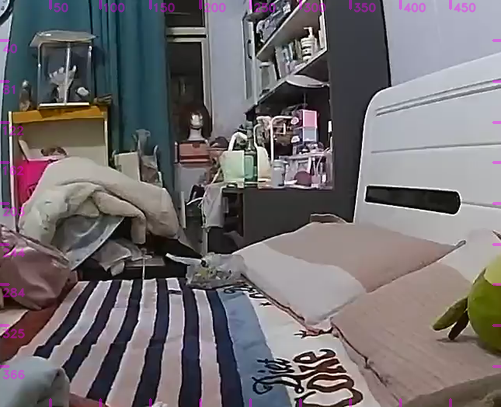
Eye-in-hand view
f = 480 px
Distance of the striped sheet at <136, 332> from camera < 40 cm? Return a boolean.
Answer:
False
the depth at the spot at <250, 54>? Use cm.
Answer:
310 cm.
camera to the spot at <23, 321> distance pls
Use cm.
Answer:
98 cm.
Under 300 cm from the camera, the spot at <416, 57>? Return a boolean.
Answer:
True
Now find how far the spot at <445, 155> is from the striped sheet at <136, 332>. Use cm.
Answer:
89 cm.
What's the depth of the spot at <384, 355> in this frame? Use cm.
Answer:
67 cm.
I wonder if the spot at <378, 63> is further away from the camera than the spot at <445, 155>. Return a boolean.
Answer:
True
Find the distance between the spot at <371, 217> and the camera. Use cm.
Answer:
156 cm.
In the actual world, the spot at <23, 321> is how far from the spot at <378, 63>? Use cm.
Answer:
151 cm.
